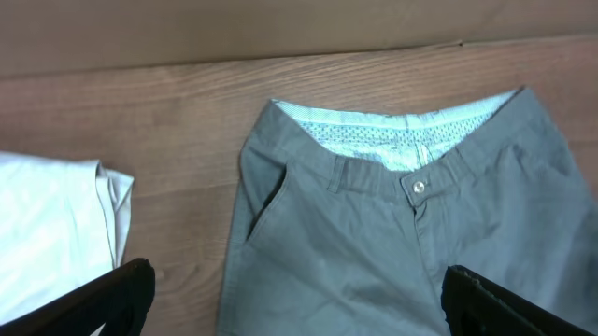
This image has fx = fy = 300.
> Which word, left or right, makes 'the waistband at [353, 174] is not to the ___ of the gripper' false from the camera's view? Return JSON.
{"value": "right"}
> Which thirds line would the white garment at [65, 199] have to cross the centre of the frame to reach: right or left? Return JSON.
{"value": "right"}
> With the least rotation, the arm should get the button at [418, 186] off the edge of the image. Should the camera yaw right or left? Return JSON.
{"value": "left"}
> Suppose a hand presses on the camera-view right side of the waistband at [353, 174] and shoves it sideways; will the waistband at [353, 174] go away from the gripper or toward the gripper? Return JSON.
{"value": "toward the gripper"}
